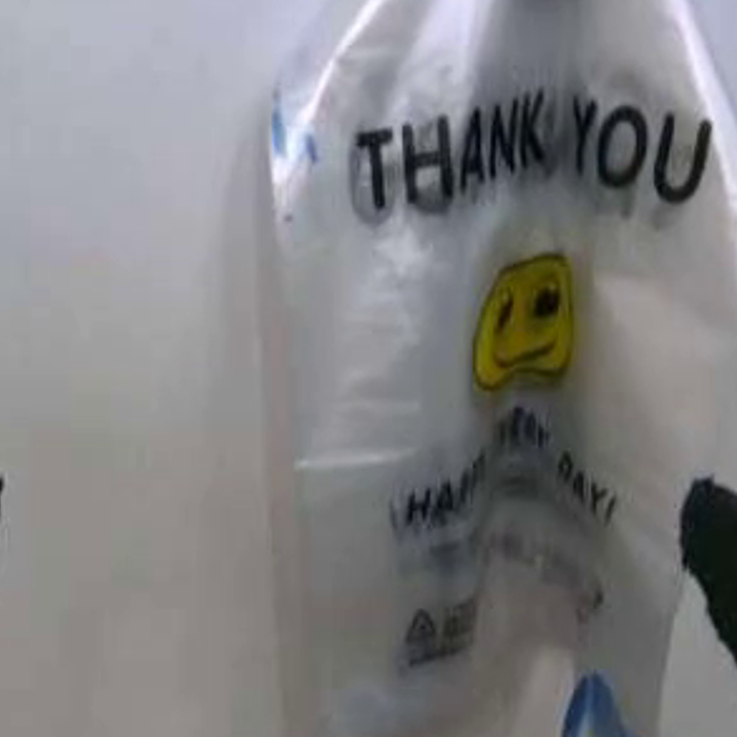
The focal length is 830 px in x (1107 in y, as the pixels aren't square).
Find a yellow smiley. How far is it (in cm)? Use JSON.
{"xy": [526, 318], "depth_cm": 48.9}
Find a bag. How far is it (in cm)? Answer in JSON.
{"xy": [526, 242], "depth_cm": 46.7}
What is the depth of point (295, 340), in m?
0.426
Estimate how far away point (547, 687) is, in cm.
61.0
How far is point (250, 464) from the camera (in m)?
0.493
